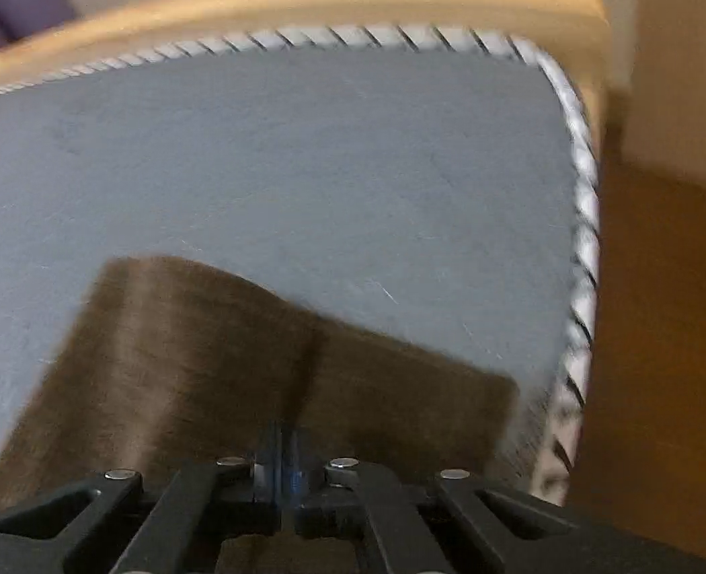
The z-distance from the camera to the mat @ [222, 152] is three hundred sixty-two millimetres.
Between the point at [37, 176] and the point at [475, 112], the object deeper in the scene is the point at [37, 176].
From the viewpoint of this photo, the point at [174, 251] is three hundred nineteen millimetres away.
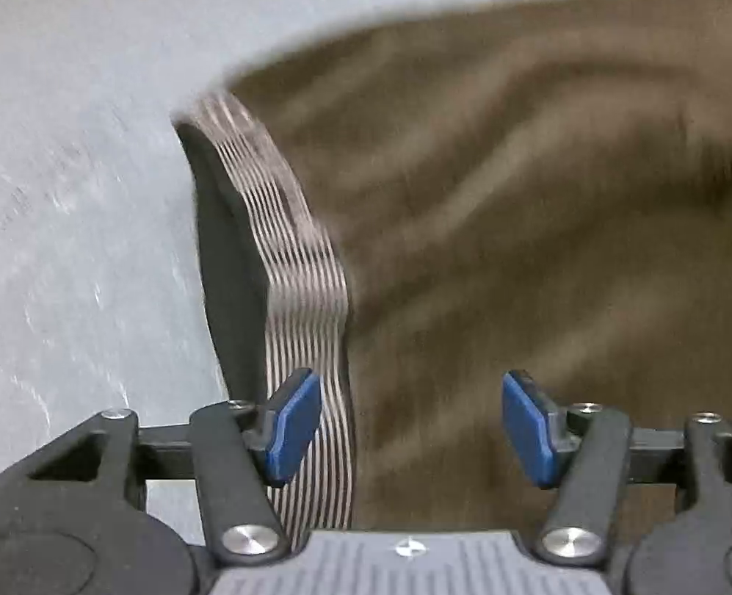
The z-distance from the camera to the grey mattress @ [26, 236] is three hundred four millimetres.
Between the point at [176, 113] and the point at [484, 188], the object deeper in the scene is the point at [176, 113].
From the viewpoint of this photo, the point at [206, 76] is three hundred sixty-four millimetres away.
